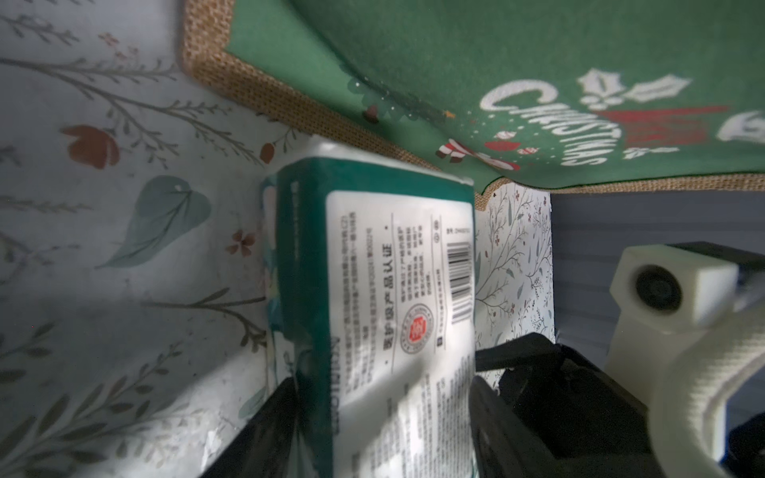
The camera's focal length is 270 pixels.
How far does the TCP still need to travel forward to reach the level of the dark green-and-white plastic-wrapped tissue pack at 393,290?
approximately 1cm
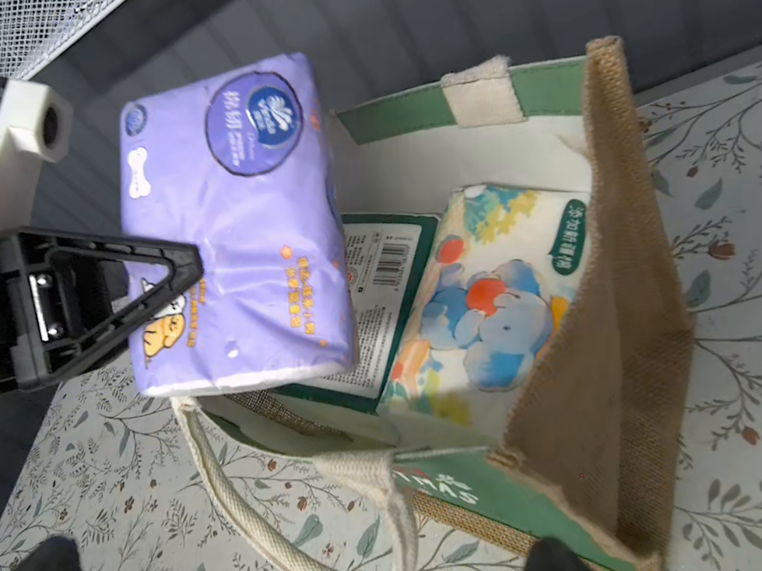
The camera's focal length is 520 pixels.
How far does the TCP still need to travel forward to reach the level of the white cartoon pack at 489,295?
approximately 18cm
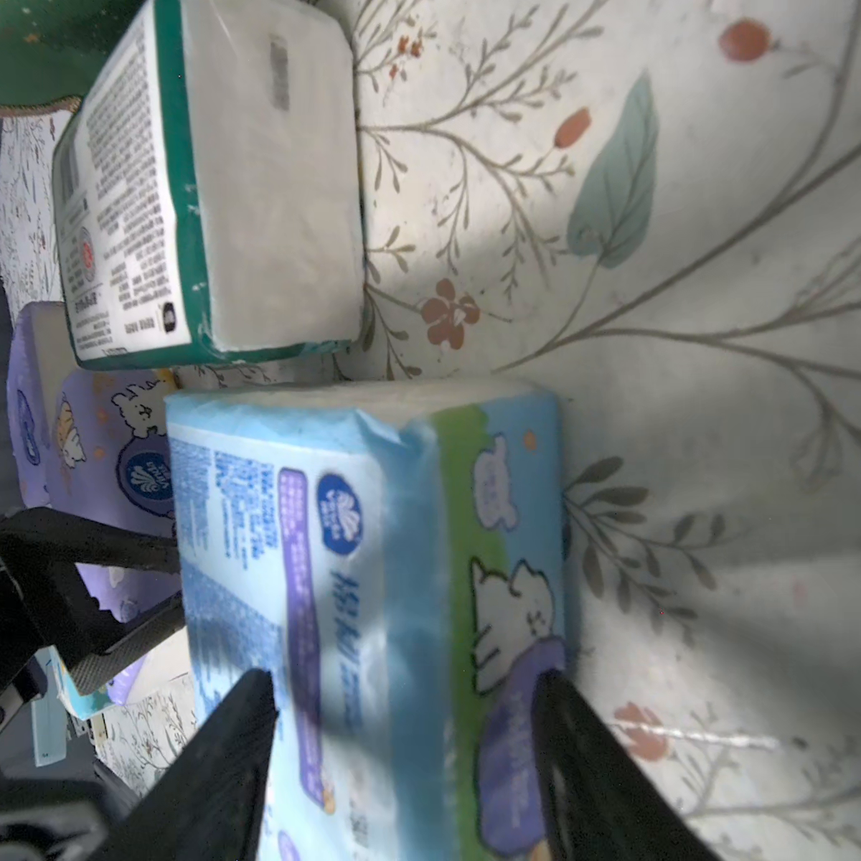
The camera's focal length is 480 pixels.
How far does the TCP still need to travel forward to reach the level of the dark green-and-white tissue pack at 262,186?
approximately 8cm
